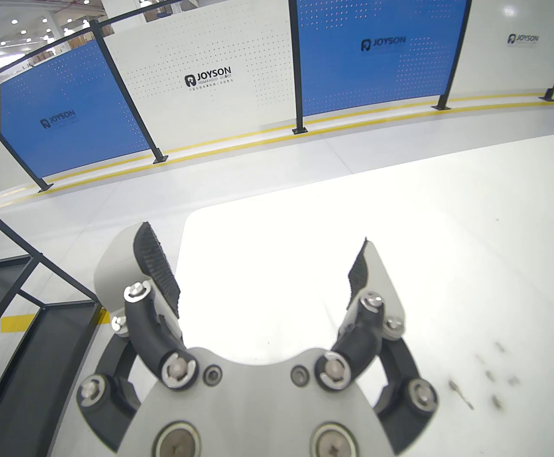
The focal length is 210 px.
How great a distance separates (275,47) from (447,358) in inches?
83.05

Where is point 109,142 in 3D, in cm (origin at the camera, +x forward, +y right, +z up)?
(194.7, -148.6, 86.5)

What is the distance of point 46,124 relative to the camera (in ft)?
5.68

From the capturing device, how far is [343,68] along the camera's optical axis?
1711 millimetres

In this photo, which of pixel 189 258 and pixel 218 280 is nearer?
pixel 218 280

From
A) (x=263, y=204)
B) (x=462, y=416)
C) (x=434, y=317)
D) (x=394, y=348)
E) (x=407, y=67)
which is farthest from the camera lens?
(x=407, y=67)

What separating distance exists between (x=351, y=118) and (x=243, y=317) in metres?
2.42

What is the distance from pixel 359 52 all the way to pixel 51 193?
336.0cm

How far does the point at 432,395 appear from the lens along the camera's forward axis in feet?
0.20

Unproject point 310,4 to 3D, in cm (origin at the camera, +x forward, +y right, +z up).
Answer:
(138.8, 35.0, 164.8)

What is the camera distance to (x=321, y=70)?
5.612 ft

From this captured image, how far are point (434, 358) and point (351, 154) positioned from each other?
1773mm

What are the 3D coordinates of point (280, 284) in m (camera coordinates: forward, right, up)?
(0.229, 0.020, -0.059)

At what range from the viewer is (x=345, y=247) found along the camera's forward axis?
25.1 cm

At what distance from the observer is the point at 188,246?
0.963 ft

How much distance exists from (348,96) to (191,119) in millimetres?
1491

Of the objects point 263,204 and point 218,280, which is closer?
point 218,280

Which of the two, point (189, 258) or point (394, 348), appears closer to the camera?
point (394, 348)

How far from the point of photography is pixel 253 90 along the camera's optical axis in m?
1.78

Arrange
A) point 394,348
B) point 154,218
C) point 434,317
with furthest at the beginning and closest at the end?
1. point 154,218
2. point 434,317
3. point 394,348

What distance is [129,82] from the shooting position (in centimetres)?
161.9

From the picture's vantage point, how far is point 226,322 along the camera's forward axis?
0.21 metres

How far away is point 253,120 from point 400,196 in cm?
198.3
